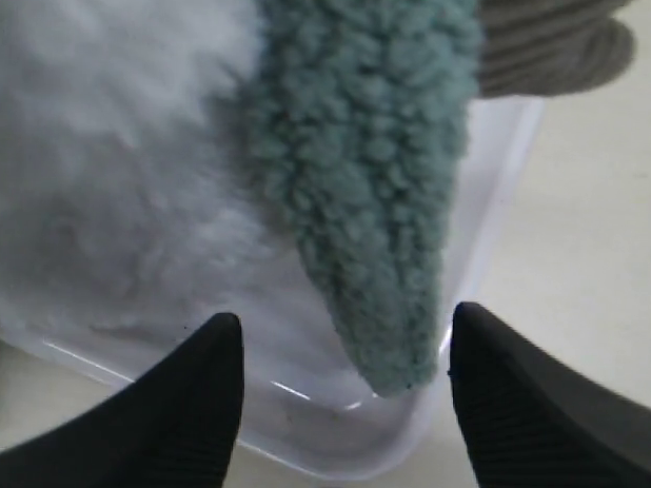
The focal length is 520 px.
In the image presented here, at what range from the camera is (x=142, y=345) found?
0.17 meters

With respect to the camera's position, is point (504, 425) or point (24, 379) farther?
point (24, 379)

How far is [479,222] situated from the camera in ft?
0.63

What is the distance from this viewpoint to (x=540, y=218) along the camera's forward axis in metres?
0.20

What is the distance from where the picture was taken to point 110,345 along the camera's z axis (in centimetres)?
17.4

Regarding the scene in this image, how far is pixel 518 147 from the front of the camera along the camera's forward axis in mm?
197

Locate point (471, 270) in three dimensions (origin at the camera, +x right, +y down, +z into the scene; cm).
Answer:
(5.2, 0.9, 18.7)

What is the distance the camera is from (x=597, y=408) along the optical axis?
73 mm

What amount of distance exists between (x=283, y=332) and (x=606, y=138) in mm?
148

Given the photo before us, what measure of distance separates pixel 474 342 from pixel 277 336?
0.305 feet

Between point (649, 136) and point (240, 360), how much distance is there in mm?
189

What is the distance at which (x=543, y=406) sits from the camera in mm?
74

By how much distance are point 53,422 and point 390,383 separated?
0.11 m

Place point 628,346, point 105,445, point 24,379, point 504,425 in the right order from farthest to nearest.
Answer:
point 628,346 > point 24,379 > point 504,425 > point 105,445

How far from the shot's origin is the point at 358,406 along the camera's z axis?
0.18m

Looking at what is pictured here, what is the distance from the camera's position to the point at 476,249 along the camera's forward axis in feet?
0.62

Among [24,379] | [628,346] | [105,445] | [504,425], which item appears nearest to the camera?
[105,445]

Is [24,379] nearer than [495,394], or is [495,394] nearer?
[495,394]

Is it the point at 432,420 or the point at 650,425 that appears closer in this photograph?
the point at 650,425

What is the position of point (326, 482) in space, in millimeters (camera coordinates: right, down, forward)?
(0, 79, 176)

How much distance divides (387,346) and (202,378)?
0.05 m

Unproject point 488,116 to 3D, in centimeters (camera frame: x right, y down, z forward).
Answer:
(6.3, -5.0, 20.1)
